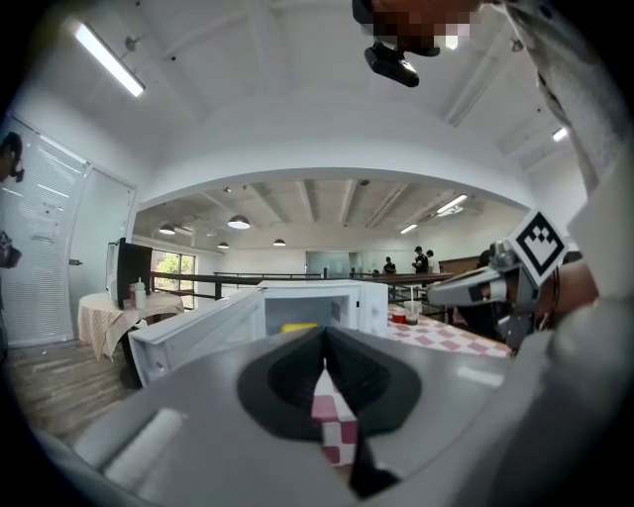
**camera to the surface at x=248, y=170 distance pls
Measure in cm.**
146.8 cm.

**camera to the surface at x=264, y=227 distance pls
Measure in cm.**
448.3 cm.

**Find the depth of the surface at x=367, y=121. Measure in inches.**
56.2 in.

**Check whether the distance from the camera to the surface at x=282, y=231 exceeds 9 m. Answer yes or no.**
No.

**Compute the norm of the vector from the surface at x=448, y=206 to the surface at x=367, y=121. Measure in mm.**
3856 mm.

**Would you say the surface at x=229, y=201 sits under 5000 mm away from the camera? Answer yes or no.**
Yes.

